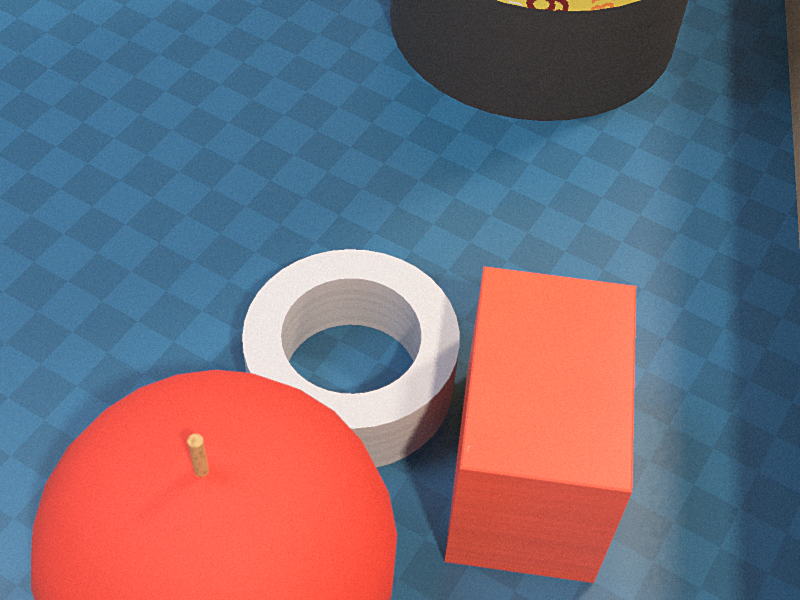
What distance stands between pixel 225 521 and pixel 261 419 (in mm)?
21

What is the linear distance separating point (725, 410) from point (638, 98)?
4.18 inches

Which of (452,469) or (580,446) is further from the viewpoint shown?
(452,469)

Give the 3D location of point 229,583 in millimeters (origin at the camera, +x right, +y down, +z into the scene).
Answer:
(-28, 46, 192)

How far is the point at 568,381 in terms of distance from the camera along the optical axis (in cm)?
23.5

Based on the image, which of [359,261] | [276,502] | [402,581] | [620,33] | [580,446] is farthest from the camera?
[620,33]

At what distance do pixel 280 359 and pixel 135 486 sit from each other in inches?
2.80

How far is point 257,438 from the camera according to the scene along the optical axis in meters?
0.205

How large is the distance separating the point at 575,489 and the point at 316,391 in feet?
0.213

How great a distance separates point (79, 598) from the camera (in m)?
0.196

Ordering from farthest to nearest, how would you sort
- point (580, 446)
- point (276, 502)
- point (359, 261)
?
point (359, 261), point (580, 446), point (276, 502)

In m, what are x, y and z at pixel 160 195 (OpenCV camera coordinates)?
(-0.064, -0.028, 0.317)

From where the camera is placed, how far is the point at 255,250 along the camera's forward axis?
12.09 inches

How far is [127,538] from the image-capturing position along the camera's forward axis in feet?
0.637

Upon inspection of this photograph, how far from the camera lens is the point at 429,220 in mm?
315

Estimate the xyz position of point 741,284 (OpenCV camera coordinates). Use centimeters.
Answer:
(8.8, -0.4, 30.6)

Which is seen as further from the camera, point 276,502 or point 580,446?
point 580,446

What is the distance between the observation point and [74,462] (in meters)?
0.208

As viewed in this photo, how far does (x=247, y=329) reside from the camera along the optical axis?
0.883 feet

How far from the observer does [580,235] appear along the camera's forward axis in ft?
1.031

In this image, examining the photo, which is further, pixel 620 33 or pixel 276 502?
pixel 620 33

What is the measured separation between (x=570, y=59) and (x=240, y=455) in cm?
16.7

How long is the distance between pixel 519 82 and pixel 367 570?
167 mm
